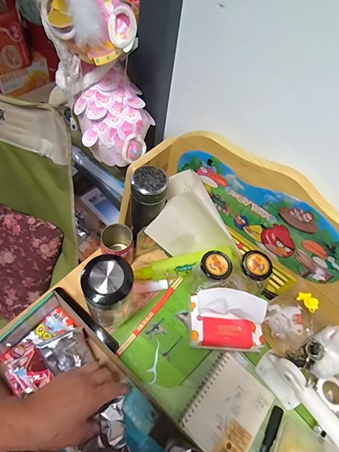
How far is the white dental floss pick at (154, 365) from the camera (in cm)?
52.6
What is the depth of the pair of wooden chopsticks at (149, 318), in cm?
57.0
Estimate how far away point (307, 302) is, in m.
0.512
